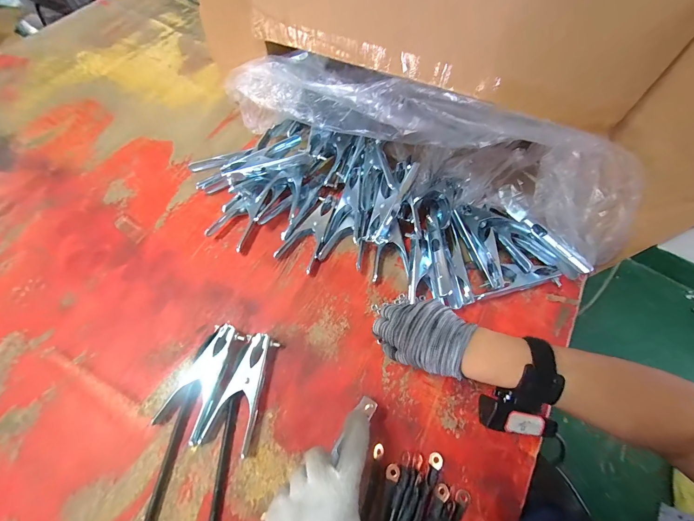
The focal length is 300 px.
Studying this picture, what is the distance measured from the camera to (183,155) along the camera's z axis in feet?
1.772

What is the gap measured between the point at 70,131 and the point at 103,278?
1.059 feet

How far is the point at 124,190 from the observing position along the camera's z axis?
1.651 ft

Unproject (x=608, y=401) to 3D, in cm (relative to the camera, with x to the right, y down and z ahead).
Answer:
(25.0, 13.4, 28.2)

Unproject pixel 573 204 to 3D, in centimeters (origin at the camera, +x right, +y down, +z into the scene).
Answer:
(30.2, -7.5, 39.4)

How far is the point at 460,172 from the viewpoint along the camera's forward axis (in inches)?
19.50

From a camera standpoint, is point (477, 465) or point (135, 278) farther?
point (135, 278)

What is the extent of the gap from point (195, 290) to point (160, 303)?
5.1 cm

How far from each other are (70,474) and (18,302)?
0.252 meters

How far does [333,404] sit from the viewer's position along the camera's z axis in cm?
37.1

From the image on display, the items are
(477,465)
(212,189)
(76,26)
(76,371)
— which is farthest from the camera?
(76,26)

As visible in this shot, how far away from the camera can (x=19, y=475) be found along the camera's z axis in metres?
0.336

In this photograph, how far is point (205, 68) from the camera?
640mm

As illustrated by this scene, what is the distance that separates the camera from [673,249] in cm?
141.3

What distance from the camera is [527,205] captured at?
16.93 inches

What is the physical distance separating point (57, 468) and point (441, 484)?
443mm

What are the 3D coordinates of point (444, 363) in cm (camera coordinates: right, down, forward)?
(10.2, 10.8, 31.0)

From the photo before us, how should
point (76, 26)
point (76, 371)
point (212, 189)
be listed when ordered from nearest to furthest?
point (76, 371), point (212, 189), point (76, 26)

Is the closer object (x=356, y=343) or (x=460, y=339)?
(x=460, y=339)

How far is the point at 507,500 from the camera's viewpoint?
0.336 metres

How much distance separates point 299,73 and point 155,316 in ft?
1.325

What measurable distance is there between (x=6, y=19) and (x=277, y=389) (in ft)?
7.839

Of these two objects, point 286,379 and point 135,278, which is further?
point 135,278
